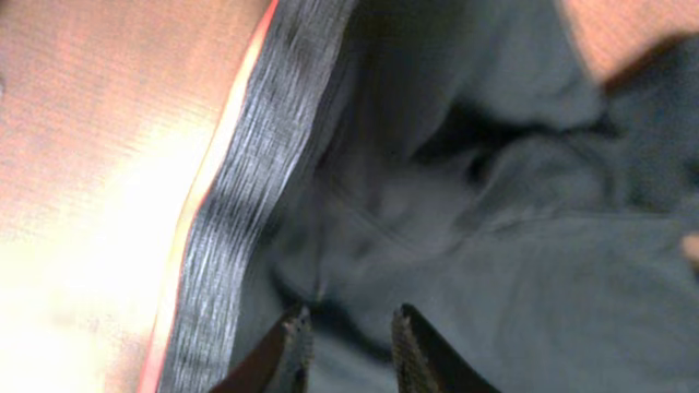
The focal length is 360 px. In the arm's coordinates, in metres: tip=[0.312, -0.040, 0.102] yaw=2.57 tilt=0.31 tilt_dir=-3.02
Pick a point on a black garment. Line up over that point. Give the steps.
Black garment: pixel (488, 203)
Going straight down, the gripper lands at: (302, 206)
Offset right in the picture ≈ 0.116 m
Offset up in the picture ≈ -0.003 m
Picture right, in the arm's axes = (cos(yaw), sin(yaw)) = (cos(2.57), sin(2.57)) = (-0.841, 0.541)
Picture up, in the arm's axes = (-sin(yaw), cos(yaw)) = (-0.541, -0.841)
Move = offset right × picture right + offset up × picture up = 0.116 × (-0.841, 0.541) + (-0.003) × (-0.541, -0.841) = (-0.096, 0.065) m
Goal = tip + move = (0.312, -0.040) + (-0.096, 0.065) = (0.216, 0.025) m
Length of the move = √((-0.096)² + 0.065²) = 0.116 m
Lined up already (within 0.02 m)? 0.116 ≥ 0.02, so no
